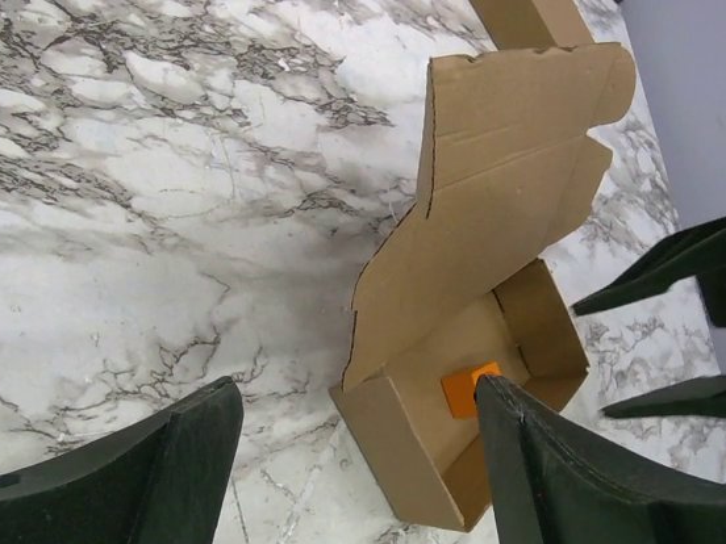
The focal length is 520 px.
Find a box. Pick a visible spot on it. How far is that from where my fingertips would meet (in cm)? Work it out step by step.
Where the fingertips would meet: pixel (358, 386), depth ~ 14.9 cm
Box: pixel (455, 292), depth ~ 27.6 cm
Ahead = object depth - fingertip depth = 27.6 - 14.9 = 12.7 cm
Right of the fingertips ~ 4.6 cm
Down from the fingertips ~ -3.4 cm
Straight-line distance = sqrt(ahead**2 + right**2 + down**2) = sqrt(12.7**2 + 4.6**2 + (-3.4)**2) = 13.9 cm
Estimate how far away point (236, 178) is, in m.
0.29
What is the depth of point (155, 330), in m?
0.24
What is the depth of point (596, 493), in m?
0.07
